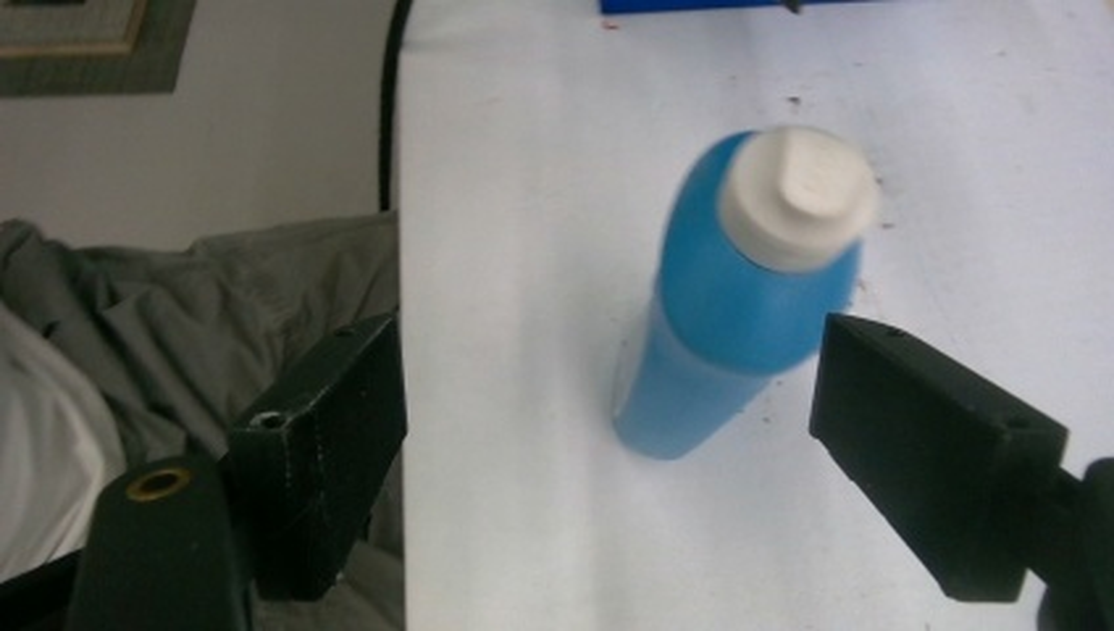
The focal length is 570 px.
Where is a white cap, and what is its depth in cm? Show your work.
Location: (800, 193)
Edge pixels: (765, 266), (831, 134)
Size in pixels = √((831 - 765)² + (266 - 134)²) = 148 px
Actual size ≈ 3.2 cm
Distance = focal length × actual size / size in pixels = 570 × 3.2 / 148 = 12.3 cm
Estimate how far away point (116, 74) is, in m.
1.225
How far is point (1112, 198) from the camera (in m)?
0.345
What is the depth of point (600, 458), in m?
0.289
